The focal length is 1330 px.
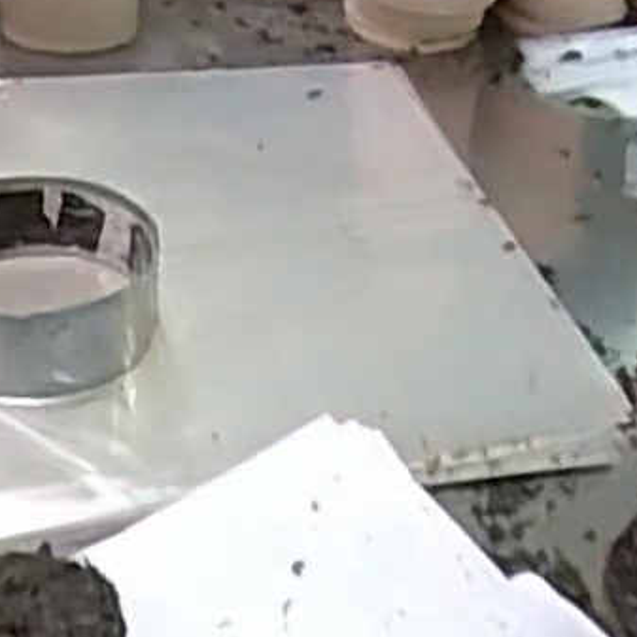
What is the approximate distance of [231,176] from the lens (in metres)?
1.184

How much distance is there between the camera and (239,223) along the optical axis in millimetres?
1144

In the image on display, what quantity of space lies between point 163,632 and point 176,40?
0.845 m

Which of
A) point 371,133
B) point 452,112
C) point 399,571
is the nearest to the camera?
point 399,571

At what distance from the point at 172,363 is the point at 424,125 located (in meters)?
0.432

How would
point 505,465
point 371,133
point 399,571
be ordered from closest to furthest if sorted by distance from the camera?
1. point 399,571
2. point 505,465
3. point 371,133

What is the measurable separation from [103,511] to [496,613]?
11.03 inches

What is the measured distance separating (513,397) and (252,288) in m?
0.233

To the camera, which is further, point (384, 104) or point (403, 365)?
point (384, 104)

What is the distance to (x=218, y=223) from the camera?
1145 millimetres

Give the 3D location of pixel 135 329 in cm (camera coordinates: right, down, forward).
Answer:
(-13.5, 0.8, 98.5)

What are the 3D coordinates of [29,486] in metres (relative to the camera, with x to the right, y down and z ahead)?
(-0.195, 0.113, 0.907)

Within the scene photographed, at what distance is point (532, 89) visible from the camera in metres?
1.409

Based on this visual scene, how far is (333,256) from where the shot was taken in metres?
1.123

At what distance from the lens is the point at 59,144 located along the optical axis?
4.034 ft

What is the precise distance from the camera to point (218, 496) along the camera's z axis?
901mm

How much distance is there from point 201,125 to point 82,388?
38.5 cm

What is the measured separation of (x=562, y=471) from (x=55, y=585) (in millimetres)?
424

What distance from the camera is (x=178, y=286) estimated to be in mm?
1076

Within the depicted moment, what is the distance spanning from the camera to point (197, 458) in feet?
3.040

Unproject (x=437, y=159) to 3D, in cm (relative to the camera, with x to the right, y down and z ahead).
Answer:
(11.4, -15.1, 125.5)

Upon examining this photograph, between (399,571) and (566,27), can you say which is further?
(566,27)

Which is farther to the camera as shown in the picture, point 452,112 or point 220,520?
point 452,112
